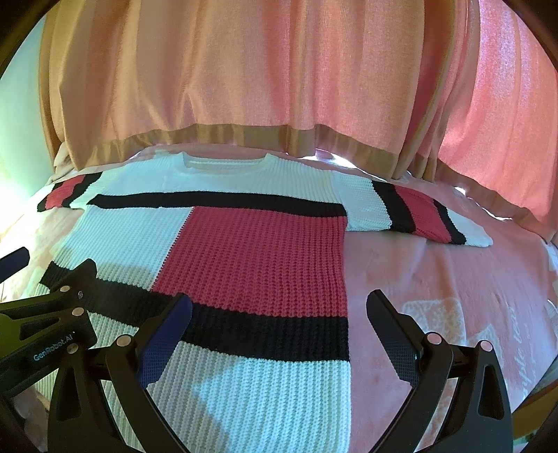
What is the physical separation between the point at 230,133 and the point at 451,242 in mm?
539

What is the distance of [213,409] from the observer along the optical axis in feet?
0.412

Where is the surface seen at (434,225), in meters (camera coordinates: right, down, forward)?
(0.304, -0.015, 0.340)

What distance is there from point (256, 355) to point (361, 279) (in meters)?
0.159

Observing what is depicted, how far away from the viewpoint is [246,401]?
0.134m

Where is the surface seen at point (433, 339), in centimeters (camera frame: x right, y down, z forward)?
(6.1, 4.2, 6.0)

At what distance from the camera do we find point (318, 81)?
0.367 meters

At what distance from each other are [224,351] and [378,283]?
0.653 ft

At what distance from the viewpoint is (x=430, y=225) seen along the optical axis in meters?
0.336

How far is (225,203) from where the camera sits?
1.127 feet

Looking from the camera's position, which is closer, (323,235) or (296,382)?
(296,382)

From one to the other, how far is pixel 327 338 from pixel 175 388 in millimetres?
148

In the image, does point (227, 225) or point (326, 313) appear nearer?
point (326, 313)

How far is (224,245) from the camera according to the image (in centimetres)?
27.4

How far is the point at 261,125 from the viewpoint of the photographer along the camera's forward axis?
1.500 ft

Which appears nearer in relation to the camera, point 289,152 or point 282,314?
point 282,314

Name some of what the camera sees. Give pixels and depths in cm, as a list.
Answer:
- pink blanket [436, 279]: 25.9 cm

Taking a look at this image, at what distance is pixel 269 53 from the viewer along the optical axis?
330 millimetres
